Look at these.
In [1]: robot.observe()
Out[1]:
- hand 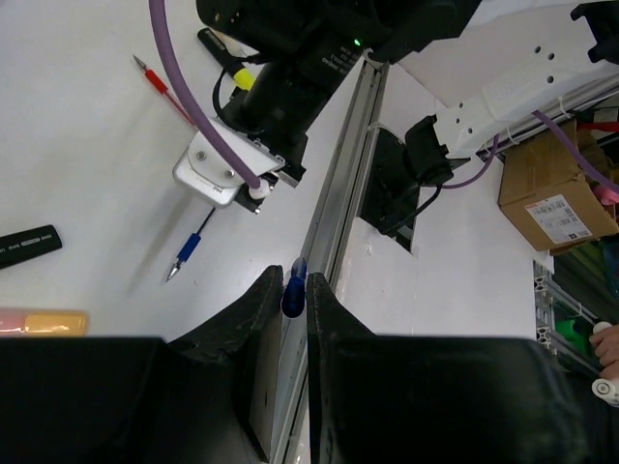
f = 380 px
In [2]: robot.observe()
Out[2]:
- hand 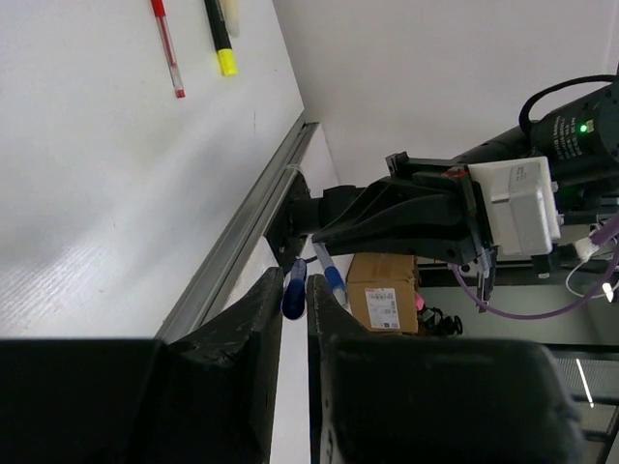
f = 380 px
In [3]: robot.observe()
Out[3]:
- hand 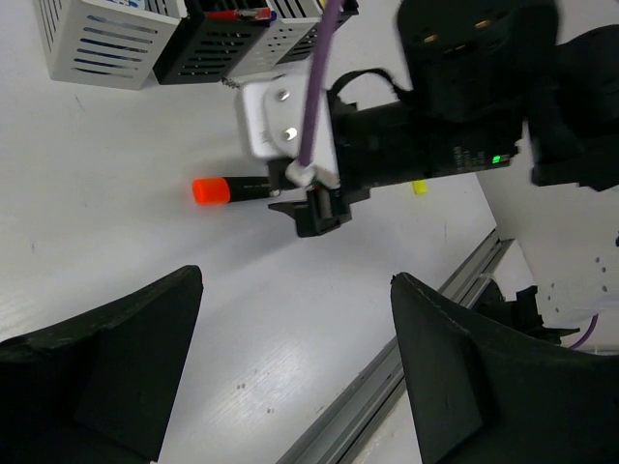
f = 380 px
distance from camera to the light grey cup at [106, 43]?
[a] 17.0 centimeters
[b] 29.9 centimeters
[b] 29.9 centimeters
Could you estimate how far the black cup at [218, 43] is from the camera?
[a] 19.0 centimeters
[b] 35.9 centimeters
[b] 35.9 centimeters
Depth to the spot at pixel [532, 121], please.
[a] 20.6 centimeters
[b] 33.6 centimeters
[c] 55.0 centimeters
[a] 20.6 centimeters
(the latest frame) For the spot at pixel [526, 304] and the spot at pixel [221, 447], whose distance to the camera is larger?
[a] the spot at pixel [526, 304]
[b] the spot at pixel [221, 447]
[a] the spot at pixel [526, 304]
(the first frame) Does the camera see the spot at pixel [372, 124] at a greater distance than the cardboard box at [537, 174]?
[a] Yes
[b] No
[b] No
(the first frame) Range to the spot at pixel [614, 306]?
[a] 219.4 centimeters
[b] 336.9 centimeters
[b] 336.9 centimeters
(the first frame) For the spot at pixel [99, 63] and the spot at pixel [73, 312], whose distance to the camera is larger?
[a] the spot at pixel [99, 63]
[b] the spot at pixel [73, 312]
[a] the spot at pixel [99, 63]
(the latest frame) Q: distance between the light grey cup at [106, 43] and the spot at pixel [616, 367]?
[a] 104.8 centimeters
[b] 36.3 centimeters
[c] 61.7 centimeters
[b] 36.3 centimeters
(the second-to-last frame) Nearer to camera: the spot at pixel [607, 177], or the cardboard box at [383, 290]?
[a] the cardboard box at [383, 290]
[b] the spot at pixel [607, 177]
[b] the spot at pixel [607, 177]
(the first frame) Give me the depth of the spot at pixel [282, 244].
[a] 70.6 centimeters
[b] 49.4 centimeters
[b] 49.4 centimeters
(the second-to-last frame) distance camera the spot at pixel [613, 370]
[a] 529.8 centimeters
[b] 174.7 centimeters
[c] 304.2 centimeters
[c] 304.2 centimeters
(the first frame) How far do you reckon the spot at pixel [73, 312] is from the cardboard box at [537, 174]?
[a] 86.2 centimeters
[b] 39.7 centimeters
[a] 86.2 centimeters
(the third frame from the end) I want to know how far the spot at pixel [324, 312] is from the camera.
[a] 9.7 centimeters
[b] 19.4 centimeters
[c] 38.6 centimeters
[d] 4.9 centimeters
[a] 9.7 centimeters
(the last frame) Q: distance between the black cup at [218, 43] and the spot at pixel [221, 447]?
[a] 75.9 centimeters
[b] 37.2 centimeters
[b] 37.2 centimeters
